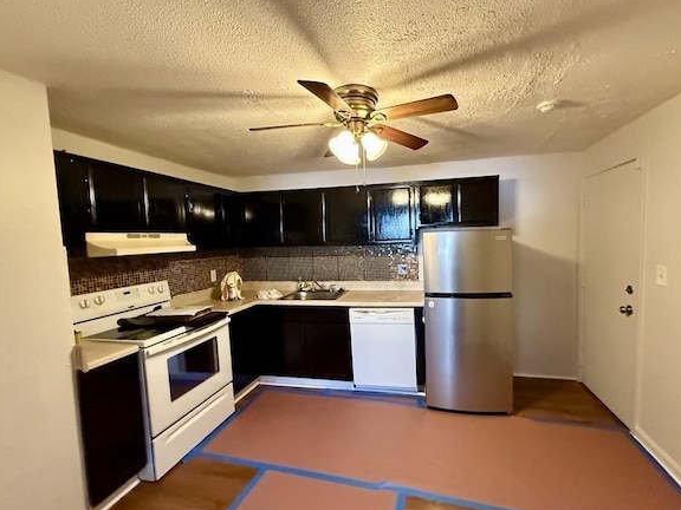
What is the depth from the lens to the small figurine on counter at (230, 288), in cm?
346.7
